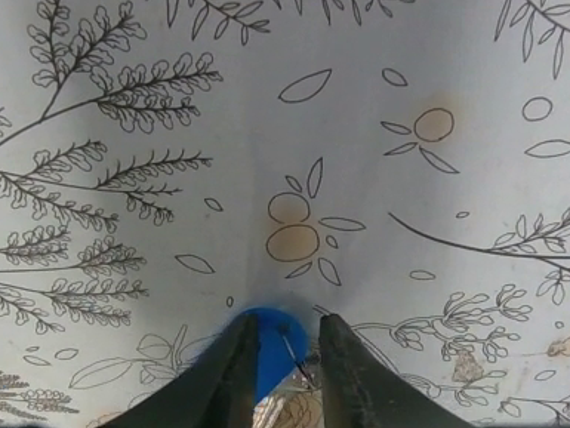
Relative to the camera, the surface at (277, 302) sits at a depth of 15 cm.
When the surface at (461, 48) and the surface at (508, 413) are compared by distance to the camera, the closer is the surface at (461, 48).
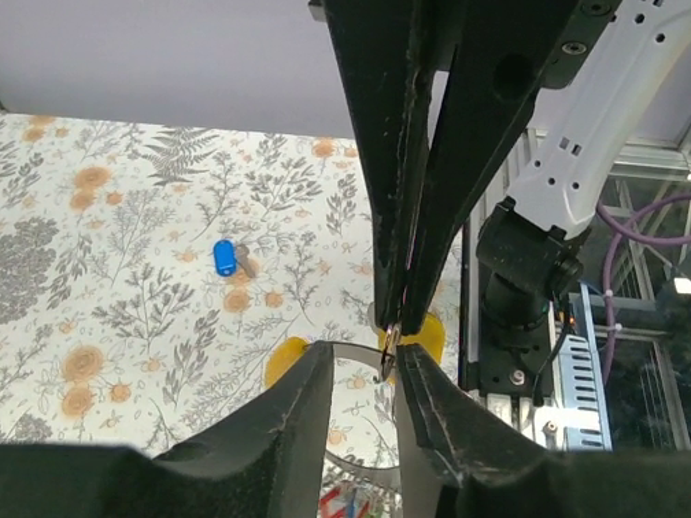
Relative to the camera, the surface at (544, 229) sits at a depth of 42 cm.
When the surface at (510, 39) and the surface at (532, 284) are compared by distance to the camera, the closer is the surface at (510, 39).
